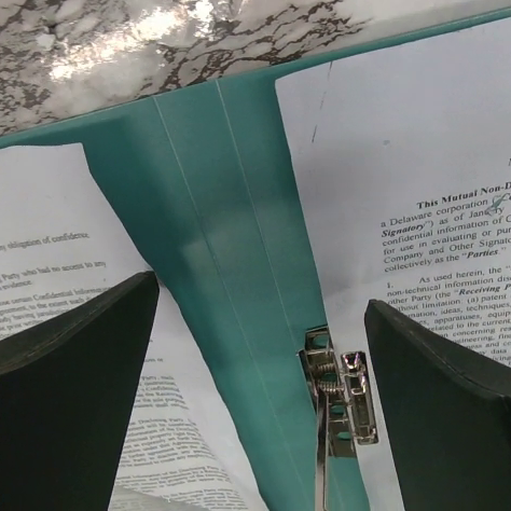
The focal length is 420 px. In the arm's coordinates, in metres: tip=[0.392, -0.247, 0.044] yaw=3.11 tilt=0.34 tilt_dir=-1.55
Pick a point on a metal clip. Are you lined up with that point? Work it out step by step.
Metal clip: at (339, 398)
Spot straight below the gripper: (257, 276)
Error right in the image ≈ 0.037 m
Error up in the image ≈ -0.066 m
Image right, in the arm's axes = (cos(yaw), sin(yaw)) = (cos(3.11), sin(3.11)) = (-1.000, 0.032)
Image up, in the arm's axes = (-sin(yaw), cos(yaw)) = (-0.032, -1.000)
Move = error right × image right + error up × image up = 0.037 × (-1.000, 0.032) + (-0.066) × (-0.032, -1.000) = (-0.035, 0.067) m
Target = tip + move = (0.392, -0.247) + (-0.035, 0.067) = (0.357, -0.180) m
Distance to move = √((-0.035)² + 0.067²) = 0.076 m
Lined up (within 0.02 m)? 0.076 ≥ 0.02, so no
